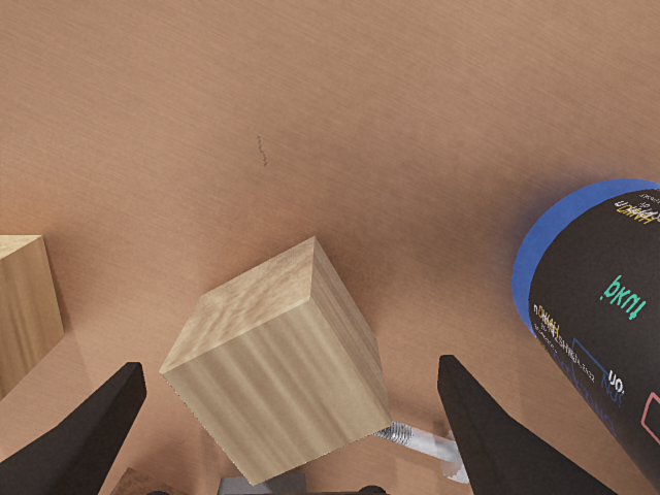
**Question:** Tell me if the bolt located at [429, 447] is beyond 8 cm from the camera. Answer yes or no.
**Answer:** Yes.

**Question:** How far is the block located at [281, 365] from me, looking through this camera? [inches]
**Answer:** 4.8 in.

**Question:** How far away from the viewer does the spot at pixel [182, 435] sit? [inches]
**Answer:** 7.5 in.

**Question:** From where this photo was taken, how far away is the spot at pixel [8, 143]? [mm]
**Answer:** 148 mm.

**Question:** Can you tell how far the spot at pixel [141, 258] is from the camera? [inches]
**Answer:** 6.4 in.

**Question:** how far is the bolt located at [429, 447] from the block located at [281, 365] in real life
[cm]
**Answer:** 8.6 cm.

